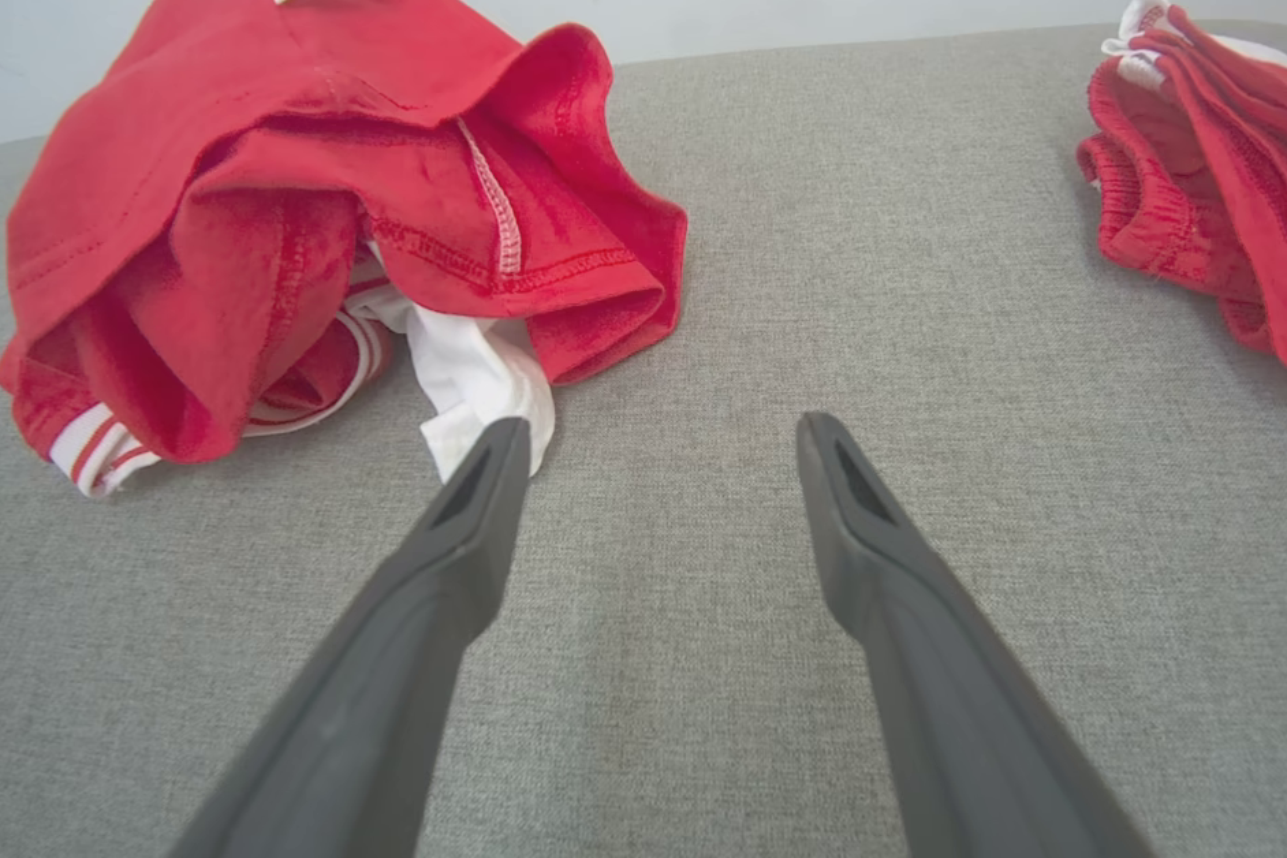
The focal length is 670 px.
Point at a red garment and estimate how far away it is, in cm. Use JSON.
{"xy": [294, 125], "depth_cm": 16.1}
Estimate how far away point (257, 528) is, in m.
0.206
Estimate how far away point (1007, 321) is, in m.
0.221
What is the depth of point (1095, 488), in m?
0.183
